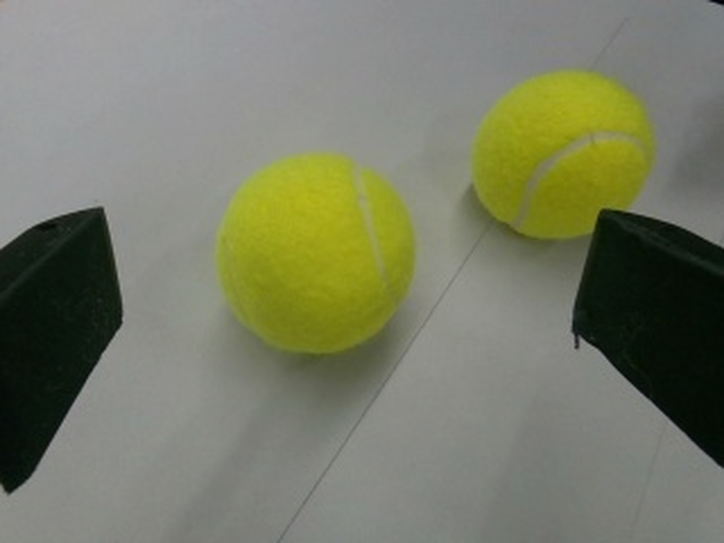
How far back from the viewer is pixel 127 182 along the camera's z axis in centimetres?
21.0

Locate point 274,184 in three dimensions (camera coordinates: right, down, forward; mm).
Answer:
(-26, -26, 144)

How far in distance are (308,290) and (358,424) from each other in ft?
0.20

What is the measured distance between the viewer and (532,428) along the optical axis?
0.18 metres

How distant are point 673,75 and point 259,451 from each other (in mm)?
326

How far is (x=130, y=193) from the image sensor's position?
0.21 metres

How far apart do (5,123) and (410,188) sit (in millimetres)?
195

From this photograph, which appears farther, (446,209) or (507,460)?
(446,209)

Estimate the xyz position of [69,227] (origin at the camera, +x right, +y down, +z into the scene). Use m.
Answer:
(-0.049, -0.007, 0.077)

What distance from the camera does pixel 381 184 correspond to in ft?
0.51

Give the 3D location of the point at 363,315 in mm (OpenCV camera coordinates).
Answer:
(0, 13, 147)

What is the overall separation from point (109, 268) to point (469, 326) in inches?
5.68

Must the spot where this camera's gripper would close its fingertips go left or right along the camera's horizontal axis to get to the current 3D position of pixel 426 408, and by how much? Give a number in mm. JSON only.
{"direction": "right", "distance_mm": 28}

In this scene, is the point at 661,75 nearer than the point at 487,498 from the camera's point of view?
No

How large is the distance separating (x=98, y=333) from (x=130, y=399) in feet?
0.30

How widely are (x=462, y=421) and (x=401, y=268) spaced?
0.211ft

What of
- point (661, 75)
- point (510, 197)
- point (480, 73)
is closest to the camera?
point (510, 197)

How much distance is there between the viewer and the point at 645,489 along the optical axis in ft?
0.57

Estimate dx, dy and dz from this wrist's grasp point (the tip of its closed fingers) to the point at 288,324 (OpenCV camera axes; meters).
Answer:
(-0.016, 0.020, 0.036)

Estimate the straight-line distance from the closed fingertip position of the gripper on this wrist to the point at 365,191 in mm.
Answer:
44

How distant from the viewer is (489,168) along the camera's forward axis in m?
0.20

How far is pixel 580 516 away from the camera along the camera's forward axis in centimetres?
16.7

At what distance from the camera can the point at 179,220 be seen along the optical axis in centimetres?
20.4

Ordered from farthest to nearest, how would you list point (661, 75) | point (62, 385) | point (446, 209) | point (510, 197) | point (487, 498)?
point (661, 75) > point (446, 209) > point (510, 197) > point (487, 498) > point (62, 385)

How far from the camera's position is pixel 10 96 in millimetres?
227

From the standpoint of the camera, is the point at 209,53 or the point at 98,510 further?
the point at 209,53

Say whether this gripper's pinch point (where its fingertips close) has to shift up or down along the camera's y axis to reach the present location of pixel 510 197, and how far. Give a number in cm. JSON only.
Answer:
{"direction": "up", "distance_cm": 2.4}
